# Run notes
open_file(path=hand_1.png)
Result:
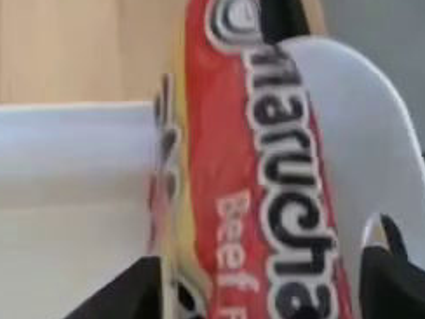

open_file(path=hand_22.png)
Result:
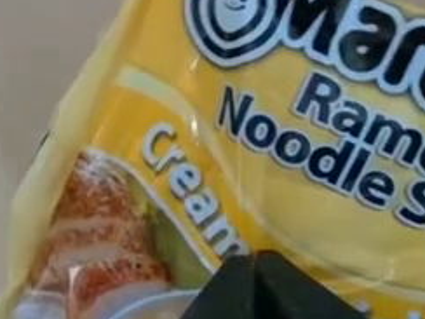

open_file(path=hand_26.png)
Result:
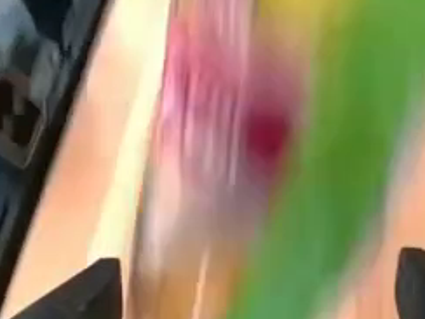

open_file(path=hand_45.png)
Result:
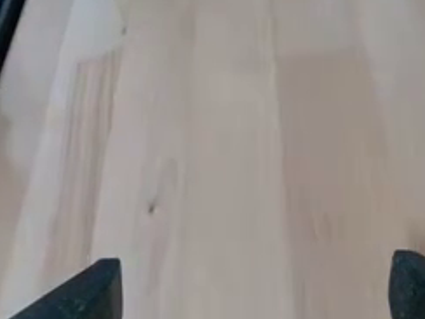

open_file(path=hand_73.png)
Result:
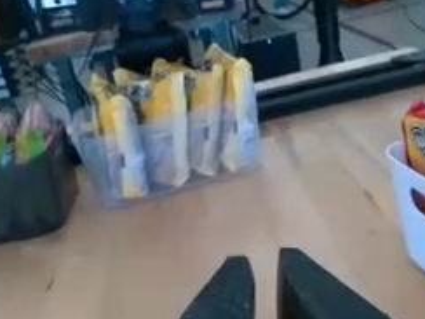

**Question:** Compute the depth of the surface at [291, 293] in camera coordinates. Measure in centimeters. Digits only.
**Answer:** 8.6

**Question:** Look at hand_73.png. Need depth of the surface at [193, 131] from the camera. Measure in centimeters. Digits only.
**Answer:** 58.5

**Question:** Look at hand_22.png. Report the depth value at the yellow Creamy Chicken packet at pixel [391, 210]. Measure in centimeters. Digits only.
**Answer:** 10.0

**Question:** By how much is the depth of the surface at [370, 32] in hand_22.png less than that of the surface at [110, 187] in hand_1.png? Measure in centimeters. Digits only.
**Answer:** 8.3

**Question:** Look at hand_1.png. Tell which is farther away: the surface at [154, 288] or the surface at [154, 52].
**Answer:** surface at [154, 52]

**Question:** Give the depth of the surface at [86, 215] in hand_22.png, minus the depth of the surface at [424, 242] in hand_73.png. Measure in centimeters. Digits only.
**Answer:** -26.4

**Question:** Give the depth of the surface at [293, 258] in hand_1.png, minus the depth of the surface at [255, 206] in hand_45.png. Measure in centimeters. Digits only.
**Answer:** -15.7

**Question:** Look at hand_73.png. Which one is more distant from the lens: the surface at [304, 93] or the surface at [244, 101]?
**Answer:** surface at [304, 93]

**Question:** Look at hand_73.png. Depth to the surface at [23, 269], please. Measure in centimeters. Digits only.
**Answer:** 50.3

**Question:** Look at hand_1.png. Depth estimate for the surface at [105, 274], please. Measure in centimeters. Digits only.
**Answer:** 17.7

